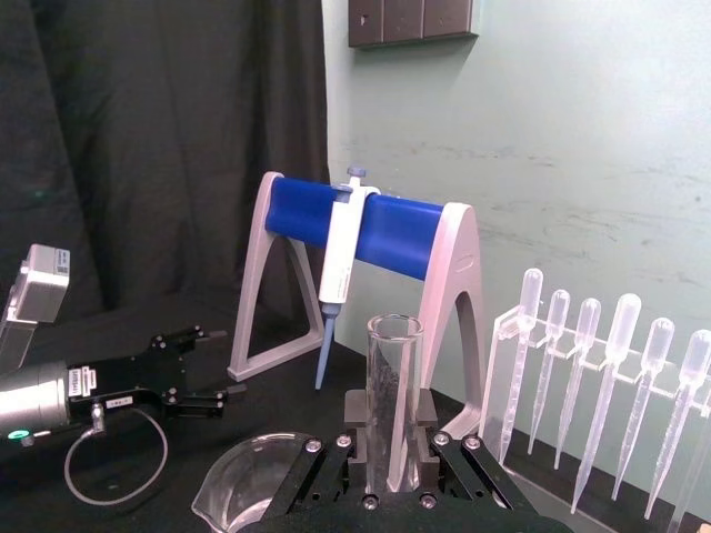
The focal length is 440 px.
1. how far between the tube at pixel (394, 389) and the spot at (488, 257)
28.4 in
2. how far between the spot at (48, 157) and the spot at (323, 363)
20.8 in
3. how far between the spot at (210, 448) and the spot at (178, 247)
18.2 in
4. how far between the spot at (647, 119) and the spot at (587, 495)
19.2 in
